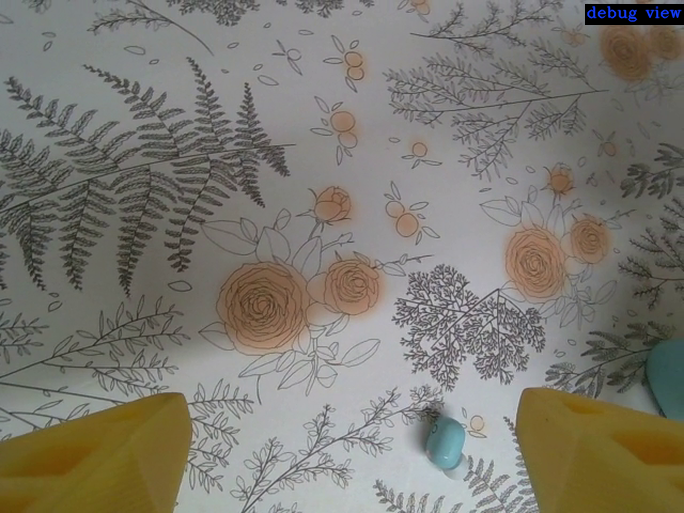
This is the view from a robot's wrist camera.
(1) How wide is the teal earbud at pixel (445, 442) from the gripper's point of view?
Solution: about 1.5 centimetres
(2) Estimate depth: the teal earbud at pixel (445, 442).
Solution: about 18.2 centimetres
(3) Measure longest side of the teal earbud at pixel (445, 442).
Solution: about 2.2 centimetres
